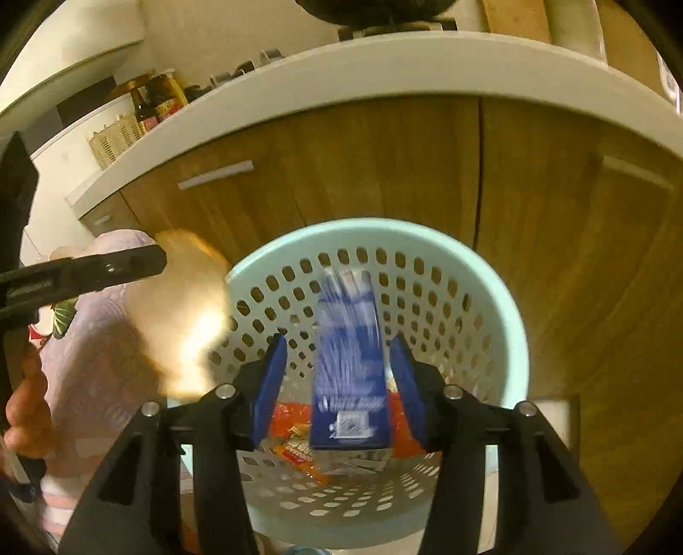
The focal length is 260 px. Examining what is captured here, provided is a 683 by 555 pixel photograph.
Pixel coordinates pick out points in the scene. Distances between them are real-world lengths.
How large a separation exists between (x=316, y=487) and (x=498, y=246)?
0.319 metres

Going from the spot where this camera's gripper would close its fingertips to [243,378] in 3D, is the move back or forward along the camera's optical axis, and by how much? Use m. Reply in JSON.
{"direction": "back", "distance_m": 0.042}

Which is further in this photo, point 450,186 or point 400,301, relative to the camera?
point 400,301

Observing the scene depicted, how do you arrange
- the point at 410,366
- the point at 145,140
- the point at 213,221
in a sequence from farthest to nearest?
the point at 213,221 → the point at 145,140 → the point at 410,366

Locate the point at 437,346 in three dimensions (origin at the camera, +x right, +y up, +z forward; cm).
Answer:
(11.0, -7.6, 27.6)

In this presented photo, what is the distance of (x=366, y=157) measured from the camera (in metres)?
0.232

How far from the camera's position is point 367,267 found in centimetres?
28.2

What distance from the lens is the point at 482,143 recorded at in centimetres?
18.4

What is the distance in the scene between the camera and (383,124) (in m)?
0.201

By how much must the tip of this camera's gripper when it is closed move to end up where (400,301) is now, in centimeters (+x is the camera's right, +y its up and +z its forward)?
(6.7, 1.1, 16.3)

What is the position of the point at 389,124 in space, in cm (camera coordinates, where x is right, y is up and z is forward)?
(4.3, 13.5, 20.0)

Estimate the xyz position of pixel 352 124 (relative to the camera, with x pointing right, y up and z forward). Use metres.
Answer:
(0.011, 0.140, 0.208)

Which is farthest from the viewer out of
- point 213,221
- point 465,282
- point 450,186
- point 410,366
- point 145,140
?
point 213,221

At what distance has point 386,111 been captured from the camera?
191mm

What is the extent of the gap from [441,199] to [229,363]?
0.885 ft

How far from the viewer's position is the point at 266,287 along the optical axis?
271 millimetres

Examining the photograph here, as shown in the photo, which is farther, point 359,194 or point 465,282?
point 359,194

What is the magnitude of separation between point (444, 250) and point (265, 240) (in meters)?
0.249

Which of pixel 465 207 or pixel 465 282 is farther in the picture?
pixel 465 207

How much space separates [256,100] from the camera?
194 mm

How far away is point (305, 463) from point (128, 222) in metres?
0.575

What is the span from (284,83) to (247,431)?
0.242 meters

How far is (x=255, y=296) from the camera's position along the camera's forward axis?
0.271 meters

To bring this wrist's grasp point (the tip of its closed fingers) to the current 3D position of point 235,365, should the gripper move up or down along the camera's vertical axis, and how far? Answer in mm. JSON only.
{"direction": "down", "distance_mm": 53}

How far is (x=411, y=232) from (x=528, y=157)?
138 millimetres

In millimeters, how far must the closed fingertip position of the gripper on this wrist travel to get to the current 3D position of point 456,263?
127

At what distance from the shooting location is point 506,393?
0.114m
